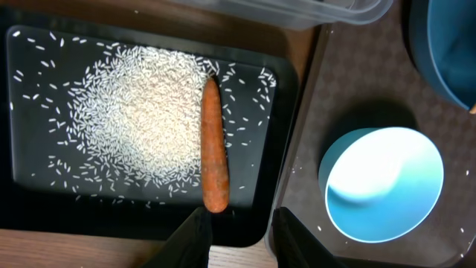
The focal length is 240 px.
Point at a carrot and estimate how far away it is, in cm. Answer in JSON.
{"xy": [216, 182], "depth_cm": 23.3}
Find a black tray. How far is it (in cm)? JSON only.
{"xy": [39, 208], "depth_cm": 24.4}
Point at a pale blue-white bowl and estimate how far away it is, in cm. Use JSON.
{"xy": [381, 168], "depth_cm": 27.1}
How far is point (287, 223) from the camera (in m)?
0.077
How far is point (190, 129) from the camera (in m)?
0.241
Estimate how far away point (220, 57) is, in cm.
23.0
